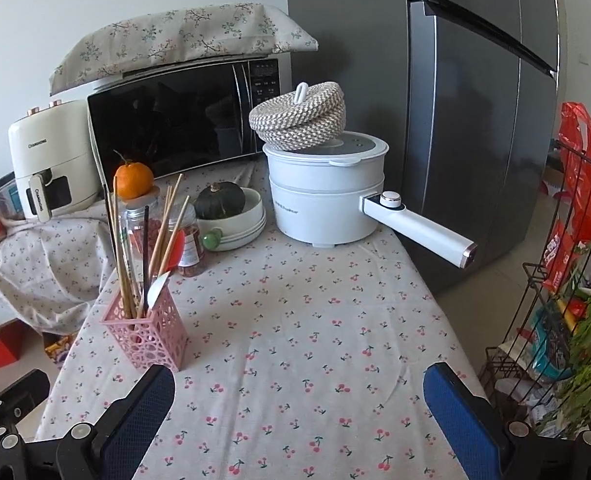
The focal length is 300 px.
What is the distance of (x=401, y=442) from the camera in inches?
9.56

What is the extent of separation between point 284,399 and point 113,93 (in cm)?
65.8

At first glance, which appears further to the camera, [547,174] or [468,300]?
[547,174]

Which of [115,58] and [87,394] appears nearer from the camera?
[87,394]

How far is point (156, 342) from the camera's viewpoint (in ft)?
1.019

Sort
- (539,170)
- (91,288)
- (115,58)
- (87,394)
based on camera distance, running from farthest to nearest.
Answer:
(539,170) > (91,288) > (115,58) > (87,394)

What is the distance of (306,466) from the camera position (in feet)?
0.766

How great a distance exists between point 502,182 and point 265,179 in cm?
71.5

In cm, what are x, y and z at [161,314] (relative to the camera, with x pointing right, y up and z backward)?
(-16.0, -8.5, -32.4)

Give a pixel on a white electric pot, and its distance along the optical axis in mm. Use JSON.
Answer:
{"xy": [328, 192], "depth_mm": 496}

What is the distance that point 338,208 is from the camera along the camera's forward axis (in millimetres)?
512

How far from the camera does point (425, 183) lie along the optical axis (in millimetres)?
592

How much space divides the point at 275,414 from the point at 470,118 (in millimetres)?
696

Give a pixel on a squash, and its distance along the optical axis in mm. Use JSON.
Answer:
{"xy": [225, 209], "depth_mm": 555}

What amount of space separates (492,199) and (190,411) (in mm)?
918

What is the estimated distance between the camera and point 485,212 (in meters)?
0.766

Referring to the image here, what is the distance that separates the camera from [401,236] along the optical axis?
67.0 centimetres

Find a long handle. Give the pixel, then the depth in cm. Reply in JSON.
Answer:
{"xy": [420, 233], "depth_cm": 42.2}

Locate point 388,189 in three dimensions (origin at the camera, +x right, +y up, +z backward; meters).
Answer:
(0.223, 0.127, -0.698)

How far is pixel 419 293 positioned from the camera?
0.446 metres
